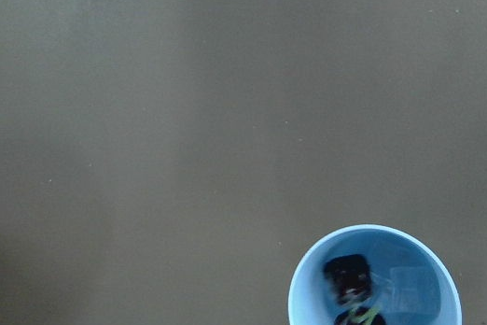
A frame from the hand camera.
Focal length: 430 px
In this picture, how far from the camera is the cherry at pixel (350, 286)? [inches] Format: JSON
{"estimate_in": 10}

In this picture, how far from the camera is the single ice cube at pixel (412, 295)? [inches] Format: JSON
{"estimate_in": 9}

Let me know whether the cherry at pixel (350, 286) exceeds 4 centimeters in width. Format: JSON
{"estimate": false}

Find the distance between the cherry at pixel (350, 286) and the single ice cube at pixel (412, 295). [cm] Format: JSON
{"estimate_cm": 3}

